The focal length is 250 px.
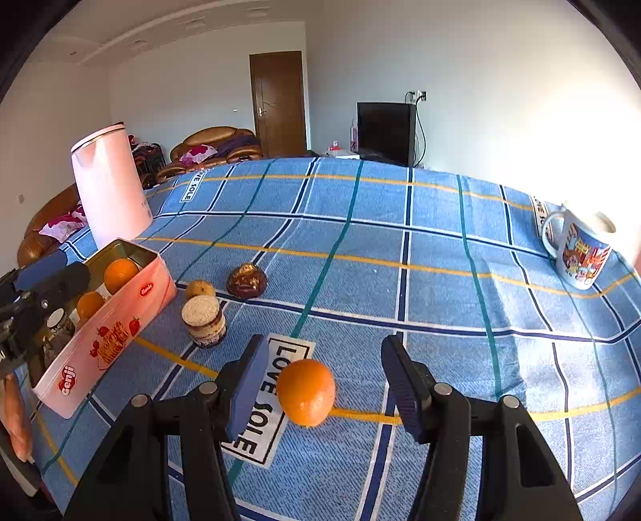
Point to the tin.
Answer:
(112, 333)

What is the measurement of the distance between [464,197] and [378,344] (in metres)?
0.264

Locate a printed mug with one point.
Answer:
(581, 253)

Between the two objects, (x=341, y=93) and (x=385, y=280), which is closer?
(x=385, y=280)

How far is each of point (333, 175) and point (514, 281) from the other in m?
0.287

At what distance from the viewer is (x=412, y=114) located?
117.2 centimetres

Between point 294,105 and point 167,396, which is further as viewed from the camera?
point 294,105

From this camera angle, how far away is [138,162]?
8.642 feet

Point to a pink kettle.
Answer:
(110,192)

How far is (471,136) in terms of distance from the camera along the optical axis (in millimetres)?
988

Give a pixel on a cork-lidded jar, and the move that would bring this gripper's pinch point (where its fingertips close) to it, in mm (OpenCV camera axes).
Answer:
(204, 321), offset (-87, -4, 33)

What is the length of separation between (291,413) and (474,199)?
34.9 cm

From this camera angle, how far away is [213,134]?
300.0cm

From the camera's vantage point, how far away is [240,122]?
3.338 meters

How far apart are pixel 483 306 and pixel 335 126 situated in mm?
3193

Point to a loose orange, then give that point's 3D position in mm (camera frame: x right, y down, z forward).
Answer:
[307, 392], at (-9, 62, 121)

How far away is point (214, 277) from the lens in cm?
24.2

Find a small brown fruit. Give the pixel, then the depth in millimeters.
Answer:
[199, 289], 199 millimeters

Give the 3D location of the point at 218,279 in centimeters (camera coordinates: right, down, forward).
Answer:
(-10.9, 0.4, 23.9)

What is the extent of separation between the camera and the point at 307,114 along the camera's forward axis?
3658 millimetres

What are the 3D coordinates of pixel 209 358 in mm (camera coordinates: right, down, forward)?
(-86, 62, 166)

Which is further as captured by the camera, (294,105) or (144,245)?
(294,105)

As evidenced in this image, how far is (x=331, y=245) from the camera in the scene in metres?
0.276
